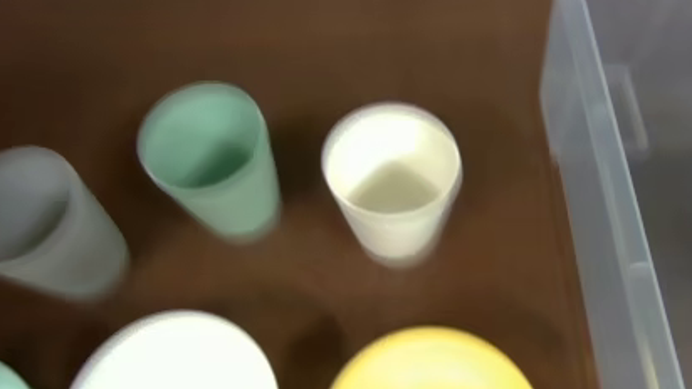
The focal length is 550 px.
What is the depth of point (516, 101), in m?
0.429
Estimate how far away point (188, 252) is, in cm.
38.6
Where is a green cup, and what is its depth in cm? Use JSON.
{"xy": [204, 134], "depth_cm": 36.7}
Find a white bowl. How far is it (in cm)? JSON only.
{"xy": [180, 369], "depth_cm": 33.0}
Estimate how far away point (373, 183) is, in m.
0.380
